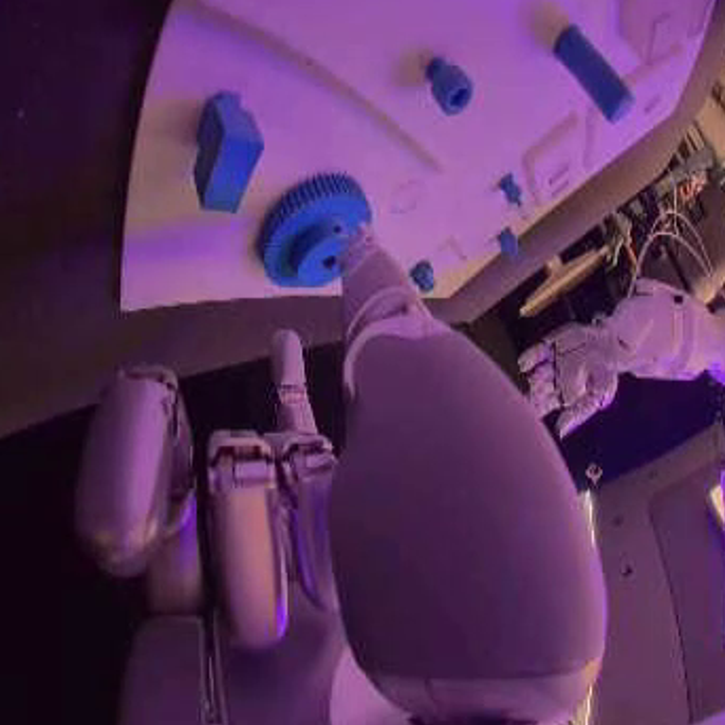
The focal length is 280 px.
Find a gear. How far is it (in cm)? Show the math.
Position in the image: (311, 229)
Endpoints: (280, 284), (342, 174)
Apparent span = √((342 − 280)² + (284 − 174)²) = 126 px
Actual span ≈ 5.4 cm
Depth = focal length × actual span ÷ apparent span = 280 × 5.4 ÷ 126 = 12.0 cm
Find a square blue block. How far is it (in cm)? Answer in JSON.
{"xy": [222, 149], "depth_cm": 5.9}
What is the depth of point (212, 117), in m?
0.06
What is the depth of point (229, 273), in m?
0.14
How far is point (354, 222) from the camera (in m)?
0.13
